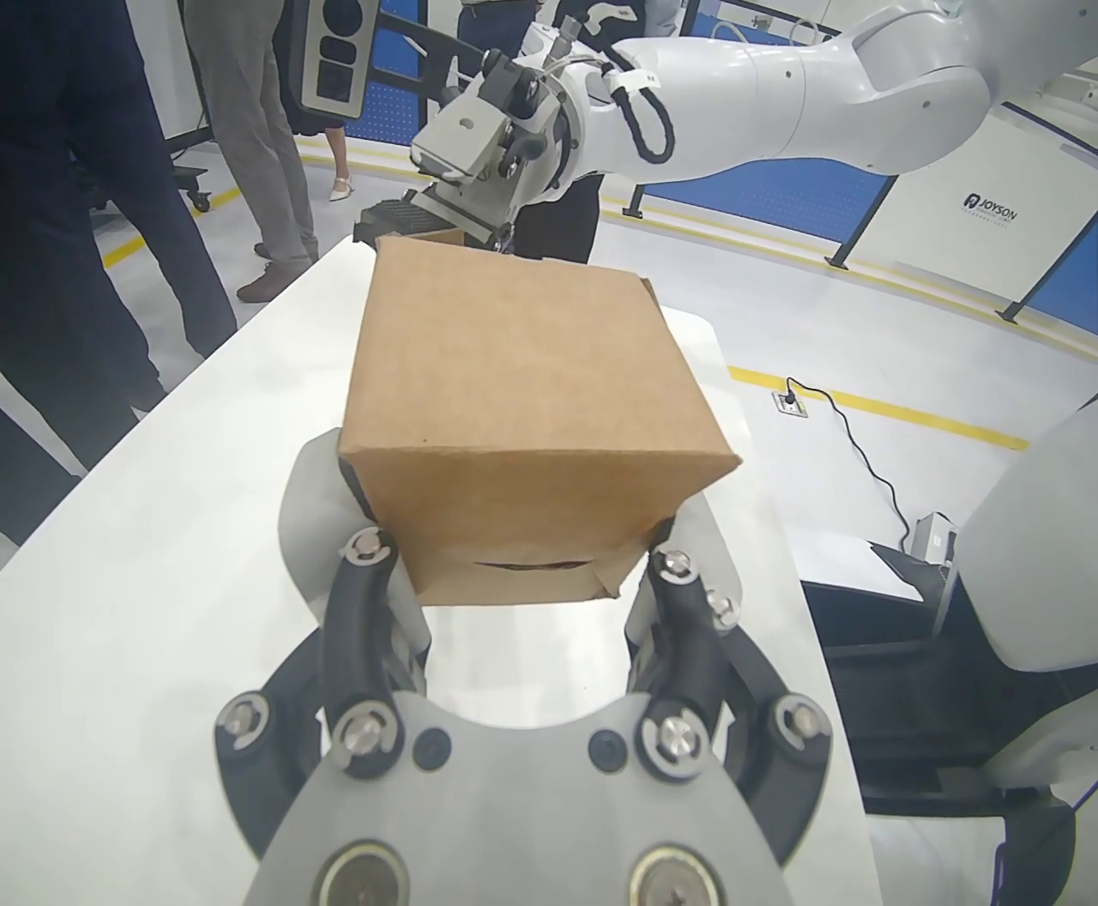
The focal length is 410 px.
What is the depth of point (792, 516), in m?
1.246
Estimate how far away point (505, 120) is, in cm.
15.5
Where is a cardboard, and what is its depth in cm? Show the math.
Position in the image: (527, 419)
Opposite edges: (346, 411), (731, 470)
Apparent span = sqrt((731 - 346)^2 + (470 - 411)^2) = 389 px
True span ≈ 7.9 cm
Distance from the camera = focal length * true span / apparent span = 410 * 7.9 / 389 = 8.3 cm
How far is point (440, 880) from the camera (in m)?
0.044
